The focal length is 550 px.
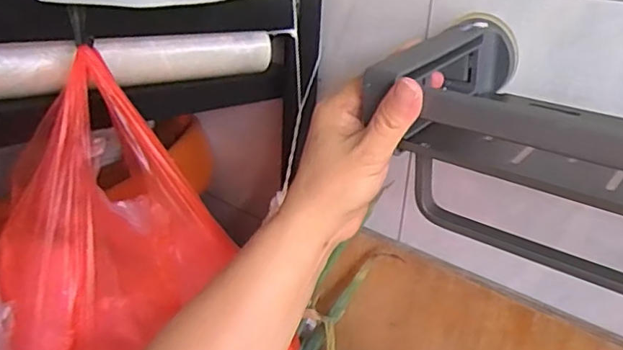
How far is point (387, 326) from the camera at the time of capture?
55.6 cm

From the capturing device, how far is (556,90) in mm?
408

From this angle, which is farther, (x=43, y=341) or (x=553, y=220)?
(x=553, y=220)

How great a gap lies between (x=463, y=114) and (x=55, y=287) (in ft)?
0.946

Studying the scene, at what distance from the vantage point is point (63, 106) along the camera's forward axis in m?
0.382

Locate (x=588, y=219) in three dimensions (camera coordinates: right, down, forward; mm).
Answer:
(221, 35, 416)

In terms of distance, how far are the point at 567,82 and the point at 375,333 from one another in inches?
12.48

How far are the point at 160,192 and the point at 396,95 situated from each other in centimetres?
18.6

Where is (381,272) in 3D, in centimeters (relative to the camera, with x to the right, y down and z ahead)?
(7.1, 9.9, 54.4)

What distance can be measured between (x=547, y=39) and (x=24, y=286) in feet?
1.354

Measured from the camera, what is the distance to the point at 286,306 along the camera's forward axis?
33.0cm

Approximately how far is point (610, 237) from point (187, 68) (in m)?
0.367

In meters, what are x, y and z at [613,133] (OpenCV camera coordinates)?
(0.193, -0.027, 0.335)

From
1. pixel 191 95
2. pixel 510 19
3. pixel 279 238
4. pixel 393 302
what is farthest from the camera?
pixel 393 302

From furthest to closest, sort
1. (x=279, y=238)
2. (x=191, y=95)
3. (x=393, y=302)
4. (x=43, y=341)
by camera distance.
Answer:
(x=393, y=302) → (x=191, y=95) → (x=43, y=341) → (x=279, y=238)

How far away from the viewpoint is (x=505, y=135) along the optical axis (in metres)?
0.319

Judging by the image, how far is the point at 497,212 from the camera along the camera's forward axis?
0.466 meters

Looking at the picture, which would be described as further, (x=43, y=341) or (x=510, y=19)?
(x=510, y=19)

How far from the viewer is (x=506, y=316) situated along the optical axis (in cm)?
45.6

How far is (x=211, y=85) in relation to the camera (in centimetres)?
49.8

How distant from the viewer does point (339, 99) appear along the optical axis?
0.349m

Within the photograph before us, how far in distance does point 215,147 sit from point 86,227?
1.018ft

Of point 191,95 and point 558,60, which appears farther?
point 191,95
